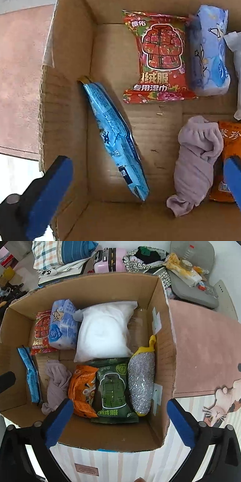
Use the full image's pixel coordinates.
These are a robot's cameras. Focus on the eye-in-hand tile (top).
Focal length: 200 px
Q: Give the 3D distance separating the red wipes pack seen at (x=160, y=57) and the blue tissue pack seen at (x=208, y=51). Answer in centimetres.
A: around 5.4 centimetres
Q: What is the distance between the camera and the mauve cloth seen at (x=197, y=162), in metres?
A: around 0.212 metres
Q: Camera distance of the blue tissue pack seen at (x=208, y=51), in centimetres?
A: around 19.5 centimetres
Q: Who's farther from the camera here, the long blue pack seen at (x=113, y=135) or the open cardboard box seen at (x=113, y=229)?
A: the long blue pack
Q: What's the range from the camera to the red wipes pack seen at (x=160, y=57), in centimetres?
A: around 21.8 centimetres
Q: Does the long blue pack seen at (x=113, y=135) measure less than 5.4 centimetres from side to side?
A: yes
